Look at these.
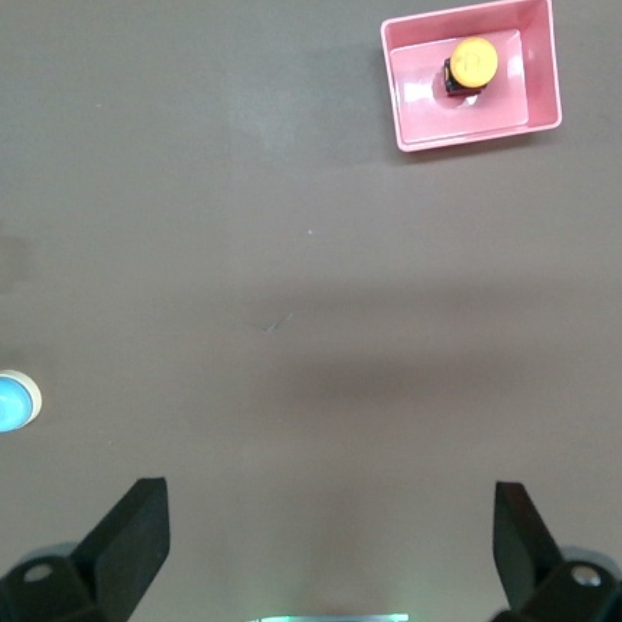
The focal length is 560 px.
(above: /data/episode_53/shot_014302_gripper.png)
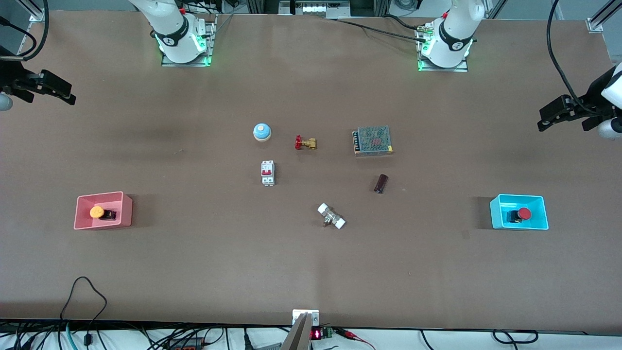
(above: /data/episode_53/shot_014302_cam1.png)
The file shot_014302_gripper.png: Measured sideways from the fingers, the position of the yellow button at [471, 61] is 94 mm to the right.
